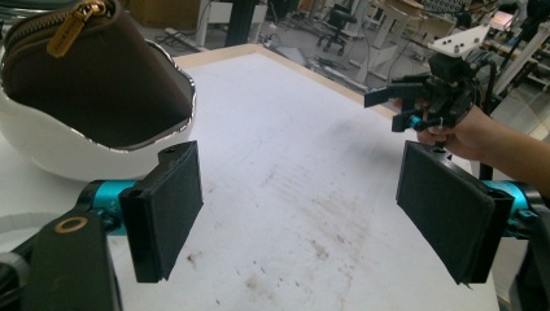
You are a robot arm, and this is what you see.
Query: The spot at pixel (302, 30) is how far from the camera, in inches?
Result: 148.3
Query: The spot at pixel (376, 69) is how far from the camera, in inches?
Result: 120.9
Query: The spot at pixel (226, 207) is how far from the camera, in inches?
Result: 10.6
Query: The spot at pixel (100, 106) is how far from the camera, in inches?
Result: 7.4
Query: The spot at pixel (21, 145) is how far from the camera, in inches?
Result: 7.3
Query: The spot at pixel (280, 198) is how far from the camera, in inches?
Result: 11.9
